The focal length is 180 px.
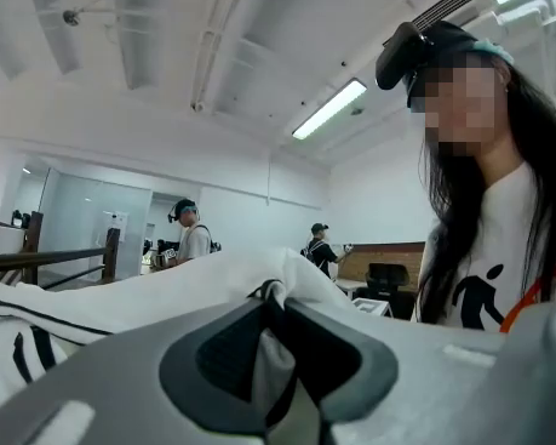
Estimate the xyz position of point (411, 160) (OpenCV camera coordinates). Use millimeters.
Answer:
(1991, -884, 2301)

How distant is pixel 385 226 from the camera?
2632 mm

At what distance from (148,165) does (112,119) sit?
40.23 inches

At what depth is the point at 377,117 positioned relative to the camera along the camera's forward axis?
7.463 feet

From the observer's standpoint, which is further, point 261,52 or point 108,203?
point 108,203

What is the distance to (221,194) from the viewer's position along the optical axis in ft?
9.05

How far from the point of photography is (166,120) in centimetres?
233.4

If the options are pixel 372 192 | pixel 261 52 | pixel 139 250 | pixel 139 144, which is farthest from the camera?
pixel 139 250

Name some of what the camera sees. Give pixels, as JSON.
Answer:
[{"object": "fabric", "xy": [62, 320]}]

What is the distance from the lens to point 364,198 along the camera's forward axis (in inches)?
117.41

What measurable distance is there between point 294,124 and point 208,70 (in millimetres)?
1579

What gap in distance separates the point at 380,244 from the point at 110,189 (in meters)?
5.51

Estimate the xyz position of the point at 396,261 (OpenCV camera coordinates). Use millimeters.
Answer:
(1748, 592, 2444)

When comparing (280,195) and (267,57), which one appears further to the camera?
(280,195)

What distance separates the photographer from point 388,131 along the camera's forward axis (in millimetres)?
2461

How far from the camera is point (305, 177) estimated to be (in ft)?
11.31

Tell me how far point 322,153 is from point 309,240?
1701 mm

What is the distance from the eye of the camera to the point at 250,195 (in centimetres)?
296.4
